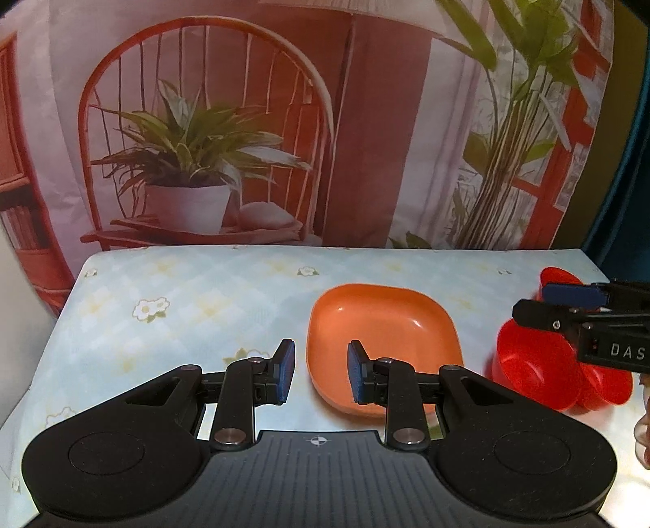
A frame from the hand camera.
For this image, determine the depth of the point at column 409, row 303. [millimetres] Leave out the unit. -> 321
distance camera the point at column 378, row 349
[millimetres] Leave out the unit. -> 295
I want to know how far the point at column 256, row 208 is from the camera. [millimetres] Leave out the unit. -> 462
What's the distance from my viewpoint to the orange plate at column 385, row 324 in millimetres? Leave out the unit. -> 318
State how much farther from the camera the point at column 154, row 154 is than the table at column 194, row 301. [millimetres] Leave out the unit. -> 53
Given the point at column 286, row 350 and the point at column 450, row 38, return the one closer to the camera. -> point at column 286, row 350
Quick one: depth of the point at column 263, row 269 in millimetres? Leave out the unit. -> 381
